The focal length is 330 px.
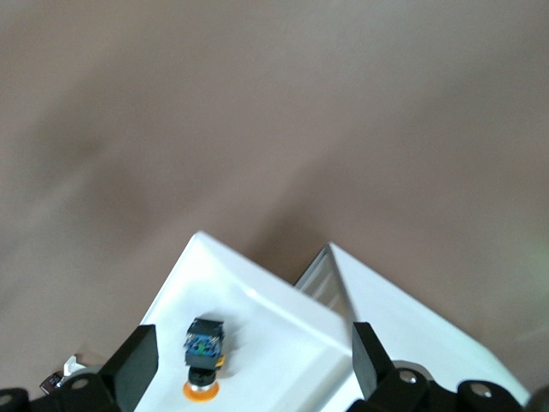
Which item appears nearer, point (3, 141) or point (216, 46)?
point (216, 46)

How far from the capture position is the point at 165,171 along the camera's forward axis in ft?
1.750

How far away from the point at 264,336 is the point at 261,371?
0.147 ft

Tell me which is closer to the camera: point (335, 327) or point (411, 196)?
point (335, 327)

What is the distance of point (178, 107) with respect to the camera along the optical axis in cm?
50.7

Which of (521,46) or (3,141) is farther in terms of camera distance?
(3,141)

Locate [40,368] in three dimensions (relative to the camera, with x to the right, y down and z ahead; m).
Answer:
(-0.462, 0.316, 0.644)

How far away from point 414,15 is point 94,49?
1.532ft

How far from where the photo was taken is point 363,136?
0.510 m

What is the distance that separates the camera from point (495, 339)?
0.597 meters

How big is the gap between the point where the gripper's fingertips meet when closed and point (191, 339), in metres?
0.201

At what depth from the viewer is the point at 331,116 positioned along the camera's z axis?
0.504m

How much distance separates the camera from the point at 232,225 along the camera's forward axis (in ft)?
1.816

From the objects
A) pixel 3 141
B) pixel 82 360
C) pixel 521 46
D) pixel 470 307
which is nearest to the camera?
pixel 521 46

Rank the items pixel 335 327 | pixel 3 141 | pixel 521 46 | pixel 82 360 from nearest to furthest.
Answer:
pixel 335 327 < pixel 521 46 < pixel 3 141 < pixel 82 360

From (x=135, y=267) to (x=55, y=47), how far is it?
36.4cm

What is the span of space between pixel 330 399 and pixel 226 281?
0.160 meters

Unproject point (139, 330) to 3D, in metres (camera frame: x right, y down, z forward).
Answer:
(-0.058, 0.052, 0.140)

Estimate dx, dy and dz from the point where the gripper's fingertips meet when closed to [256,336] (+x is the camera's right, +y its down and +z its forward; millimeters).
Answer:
(-11, 80, 197)

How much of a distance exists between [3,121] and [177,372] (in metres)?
0.478

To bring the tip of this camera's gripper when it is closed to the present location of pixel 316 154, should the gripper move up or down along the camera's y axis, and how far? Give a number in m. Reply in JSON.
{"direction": "up", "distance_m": 0.143}

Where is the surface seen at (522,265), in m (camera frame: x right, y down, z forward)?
(0.419, 0.099, 0.559)

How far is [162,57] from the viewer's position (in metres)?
0.489

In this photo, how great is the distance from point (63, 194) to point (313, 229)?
42.2 cm

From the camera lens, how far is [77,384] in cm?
10.2

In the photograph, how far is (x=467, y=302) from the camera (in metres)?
0.579

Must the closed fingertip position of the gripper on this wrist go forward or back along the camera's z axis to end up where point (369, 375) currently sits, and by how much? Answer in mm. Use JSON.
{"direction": "back", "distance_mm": 44}
